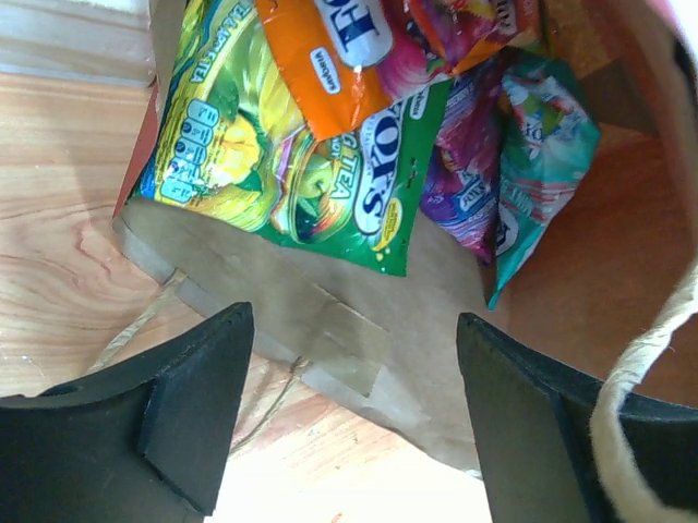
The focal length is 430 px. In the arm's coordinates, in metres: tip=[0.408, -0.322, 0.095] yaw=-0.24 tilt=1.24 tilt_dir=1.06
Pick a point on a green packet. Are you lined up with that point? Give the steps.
Green packet: pixel (238, 158)
Spot straight below the gripper: (254, 334)
Error right in the picture ≈ -0.031 m
Error up in the picture ≈ 0.071 m
Picture right, in the arm's axes = (cos(yaw), sin(yaw)) = (cos(-0.24), sin(-0.24)) = (0.971, -0.238)
Picture up, in the arm's axes = (-sin(yaw), cos(yaw)) = (0.238, 0.971)
Move = error right × picture right + error up × picture up = -0.031 × (0.971, -0.238) + 0.071 × (0.238, 0.971) = (-0.013, 0.076) m
Target = tip + move = (0.408, -0.322) + (-0.013, 0.076) = (0.395, -0.246) m
Length of the move = √((-0.013)² + 0.076²) = 0.077 m
Lined up (within 0.02 m)? 0.077 ≥ 0.02, so no
